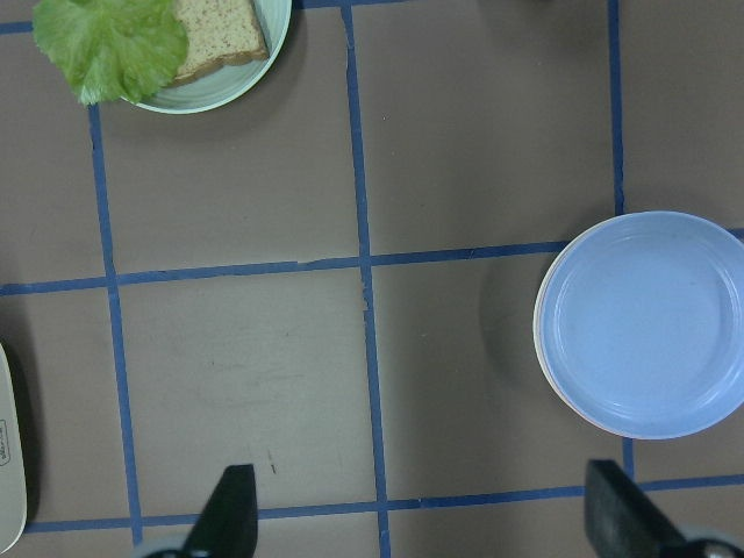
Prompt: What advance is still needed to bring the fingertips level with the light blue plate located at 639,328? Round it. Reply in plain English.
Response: The forward distance from the fingertips along the gripper's axis to the light blue plate located at 639,328 is 0.35 m.

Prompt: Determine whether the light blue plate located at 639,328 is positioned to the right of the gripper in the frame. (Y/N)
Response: Y

